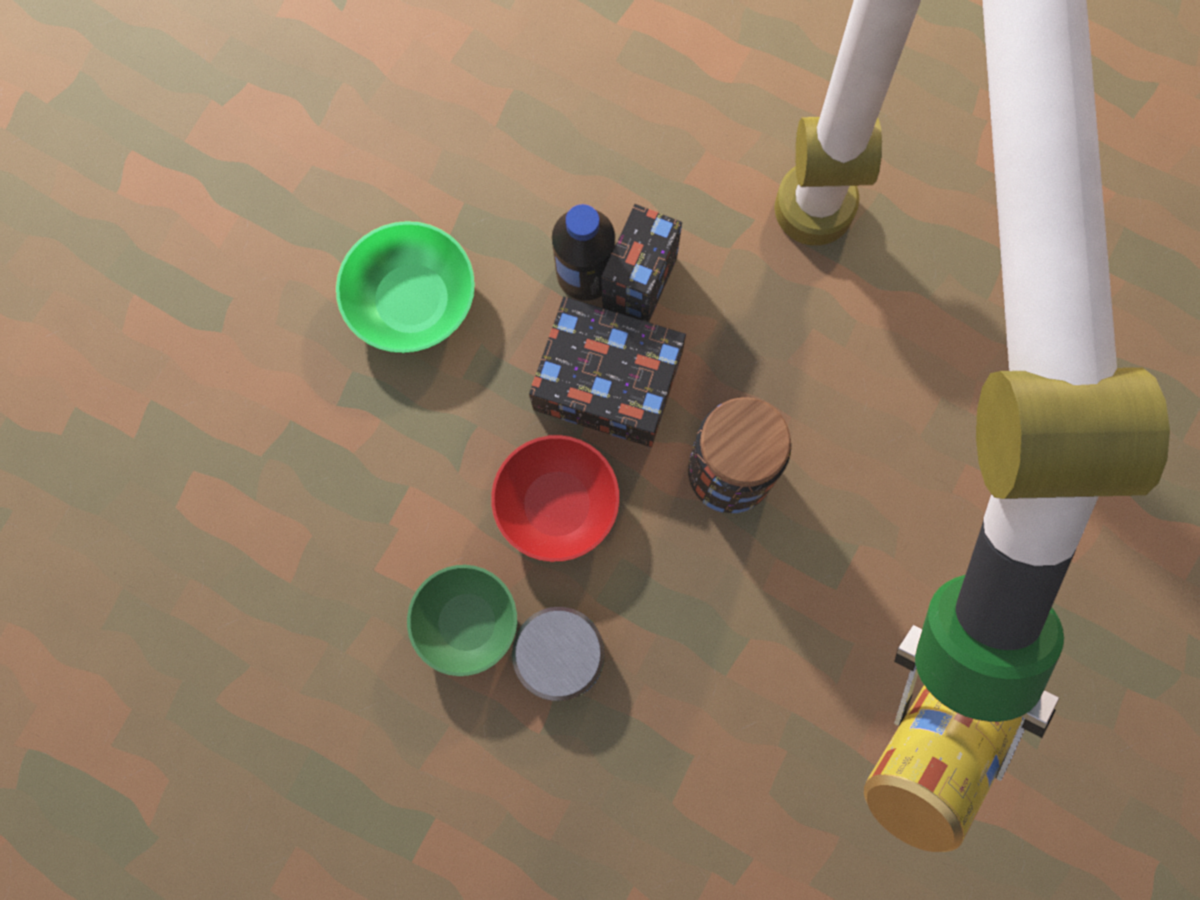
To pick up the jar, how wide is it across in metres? 0.079 meters
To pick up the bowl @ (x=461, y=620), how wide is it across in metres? 0.101 meters
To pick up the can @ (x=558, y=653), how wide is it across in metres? 0.084 meters
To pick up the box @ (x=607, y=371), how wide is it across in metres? 0.124 meters
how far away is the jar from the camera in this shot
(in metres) 0.951 meters
